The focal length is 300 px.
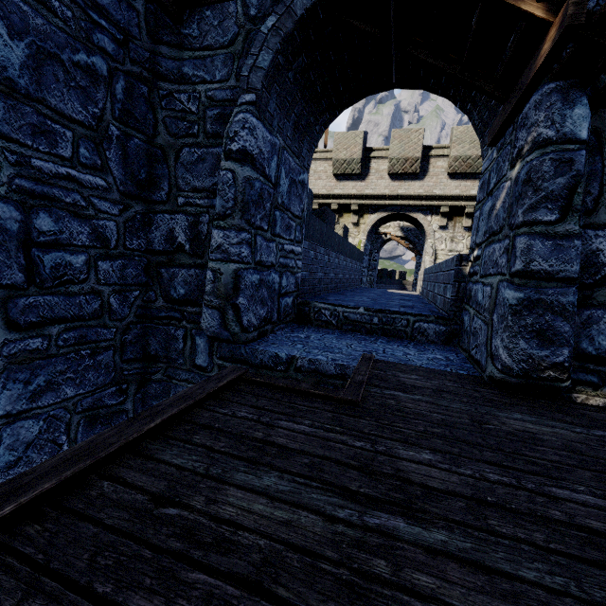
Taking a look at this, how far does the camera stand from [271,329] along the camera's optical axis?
4680 mm

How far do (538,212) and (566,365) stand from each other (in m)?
1.36

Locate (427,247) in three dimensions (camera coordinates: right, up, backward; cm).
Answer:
(575, 256, -1398)

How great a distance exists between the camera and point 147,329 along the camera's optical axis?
423 centimetres

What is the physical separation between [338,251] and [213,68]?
5827mm

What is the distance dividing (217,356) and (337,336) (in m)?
1.92

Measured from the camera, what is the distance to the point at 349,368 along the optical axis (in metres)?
3.51

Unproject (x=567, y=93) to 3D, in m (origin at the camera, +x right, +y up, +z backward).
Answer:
(2.25, 1.78, -2.57)

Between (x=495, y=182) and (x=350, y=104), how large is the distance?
2.85m

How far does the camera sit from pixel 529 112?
2883 millimetres

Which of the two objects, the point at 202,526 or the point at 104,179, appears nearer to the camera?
the point at 202,526

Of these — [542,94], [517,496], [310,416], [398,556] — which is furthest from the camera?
[542,94]

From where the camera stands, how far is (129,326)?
4.06 m

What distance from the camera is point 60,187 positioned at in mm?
3104

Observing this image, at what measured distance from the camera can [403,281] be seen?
31734mm

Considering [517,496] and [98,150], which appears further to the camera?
[98,150]

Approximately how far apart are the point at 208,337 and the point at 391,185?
12.7 metres

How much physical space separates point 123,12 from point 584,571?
19.3 feet

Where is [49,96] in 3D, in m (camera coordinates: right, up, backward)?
(-2.44, 2.00, -2.92)

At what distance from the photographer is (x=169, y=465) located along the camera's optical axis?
1498 millimetres

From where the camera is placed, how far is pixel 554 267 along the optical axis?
264 centimetres

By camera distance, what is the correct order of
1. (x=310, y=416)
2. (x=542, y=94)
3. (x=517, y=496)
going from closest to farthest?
(x=517, y=496)
(x=310, y=416)
(x=542, y=94)

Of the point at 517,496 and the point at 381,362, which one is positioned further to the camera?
the point at 381,362
